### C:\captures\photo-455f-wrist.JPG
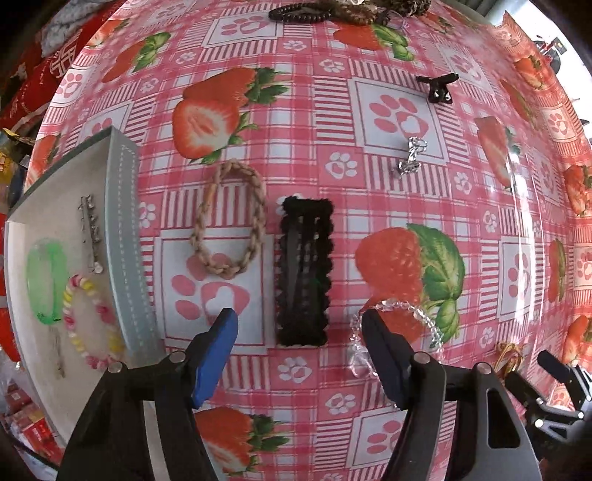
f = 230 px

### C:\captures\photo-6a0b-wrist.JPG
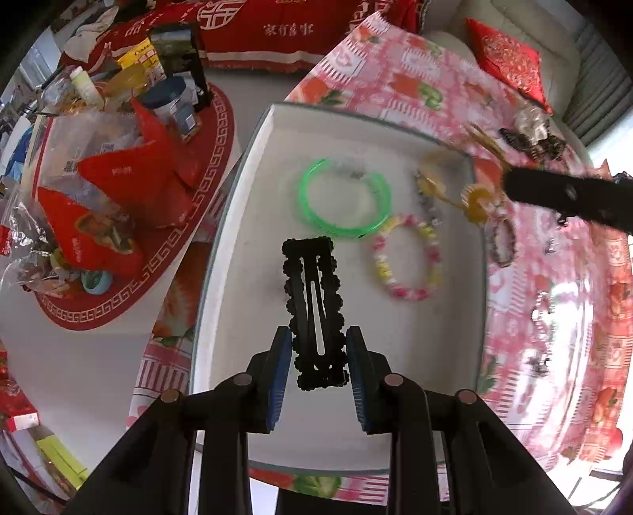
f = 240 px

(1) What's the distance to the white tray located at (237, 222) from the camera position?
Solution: 184 mm.
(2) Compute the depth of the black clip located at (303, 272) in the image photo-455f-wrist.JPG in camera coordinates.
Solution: 123 mm.
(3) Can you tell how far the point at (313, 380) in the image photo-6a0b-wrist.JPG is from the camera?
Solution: 118 mm.
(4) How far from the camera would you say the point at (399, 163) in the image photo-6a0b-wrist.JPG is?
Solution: 219 mm.
